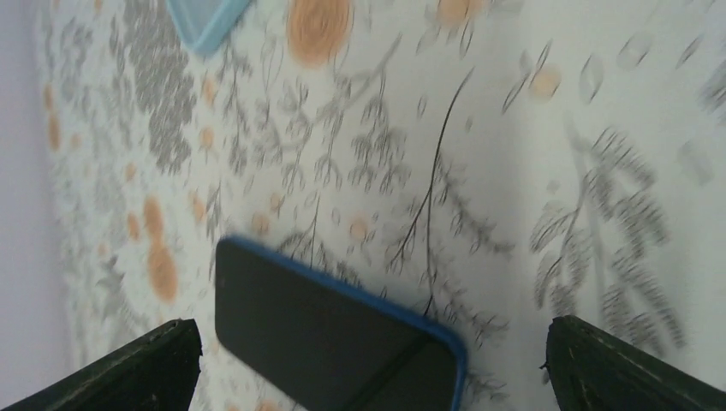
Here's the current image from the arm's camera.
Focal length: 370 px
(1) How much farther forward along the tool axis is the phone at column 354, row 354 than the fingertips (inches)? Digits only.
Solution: 1.7
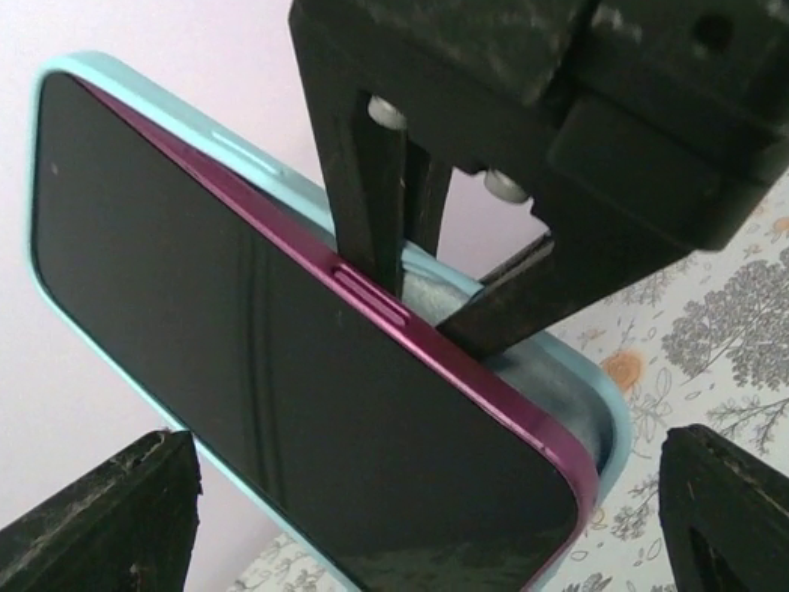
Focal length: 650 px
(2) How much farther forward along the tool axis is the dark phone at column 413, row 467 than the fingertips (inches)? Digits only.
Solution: 0.8
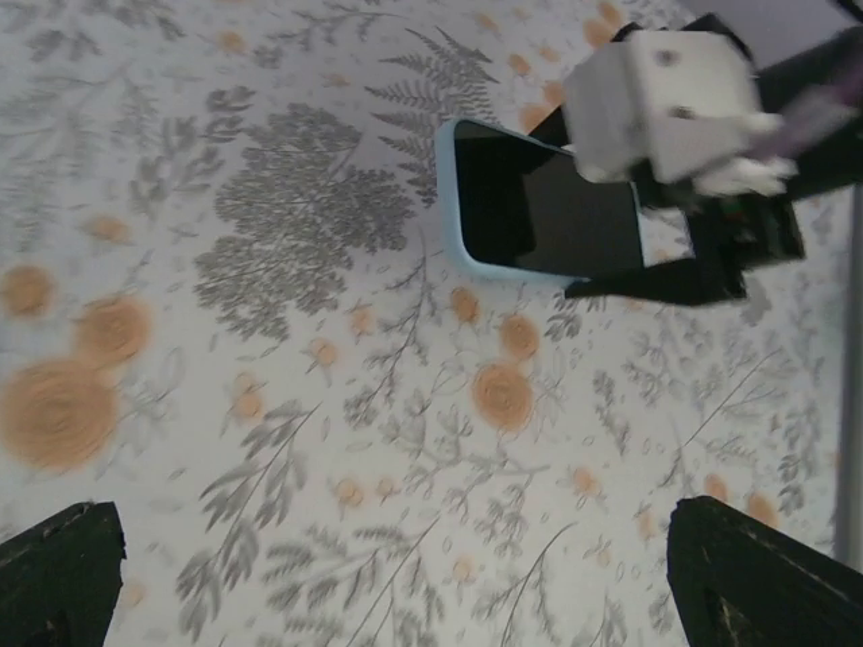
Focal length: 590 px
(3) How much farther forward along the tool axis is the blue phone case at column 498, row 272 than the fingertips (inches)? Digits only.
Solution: 7.2
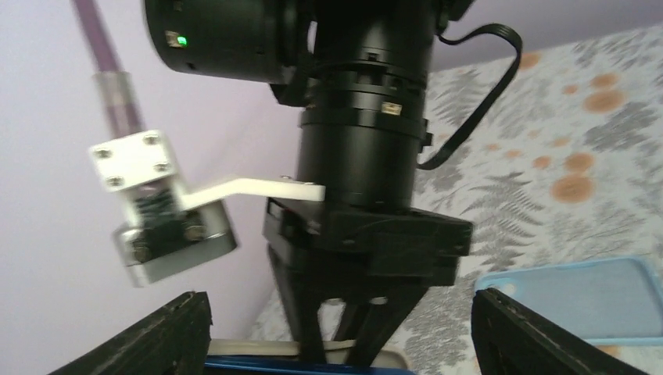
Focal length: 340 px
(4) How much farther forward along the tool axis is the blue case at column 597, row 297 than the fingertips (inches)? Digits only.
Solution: 6.7
